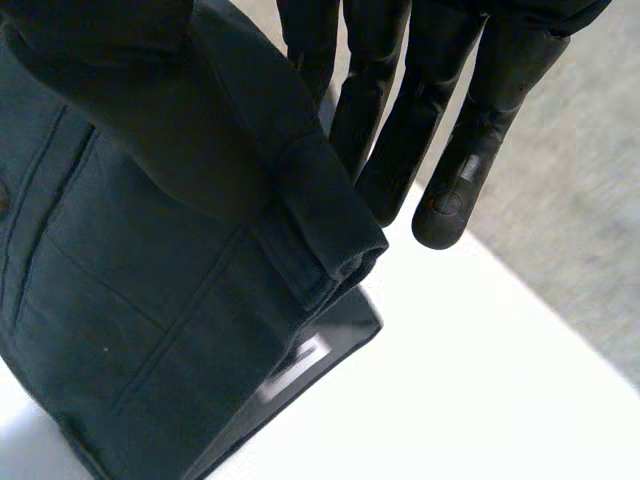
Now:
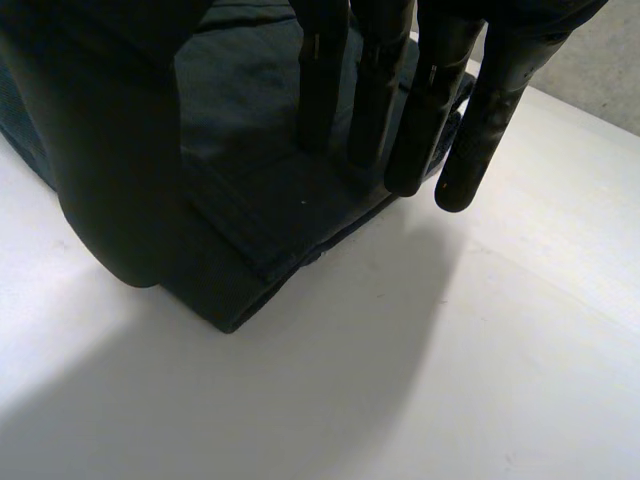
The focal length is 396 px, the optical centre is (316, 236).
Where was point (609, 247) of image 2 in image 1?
[510, 431]
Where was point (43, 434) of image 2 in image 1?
out of view
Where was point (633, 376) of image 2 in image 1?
out of view
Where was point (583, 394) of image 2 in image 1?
out of view
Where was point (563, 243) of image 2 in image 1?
[475, 422]
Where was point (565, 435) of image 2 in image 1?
out of view
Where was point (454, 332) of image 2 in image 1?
out of view
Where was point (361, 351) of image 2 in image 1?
out of view
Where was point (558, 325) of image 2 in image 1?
out of view
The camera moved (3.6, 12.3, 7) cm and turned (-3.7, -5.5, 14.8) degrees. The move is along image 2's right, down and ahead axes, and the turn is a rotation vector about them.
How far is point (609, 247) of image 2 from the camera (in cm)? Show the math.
In image 1: (510, 431)
Lens distortion: small
With the camera's turn undone = (510, 431) rotated by (3.7, 5.5, -14.8) degrees = (596, 349)
Shift in y = 349 - 247 = 102 px
Pixels from centre = 349 - 236 = 113 px
Depth = (focal length * move down - pixels from centre * move ahead) / shift = (396 * 12.3 - 113 * 7) / 102 = (4870.8 - 791) / 102 = 4079.8 / 102 = 40.0 cm
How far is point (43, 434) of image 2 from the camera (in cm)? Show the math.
In image 1: out of view, so can't triangulate
Depth by eye ~ 18.9 cm
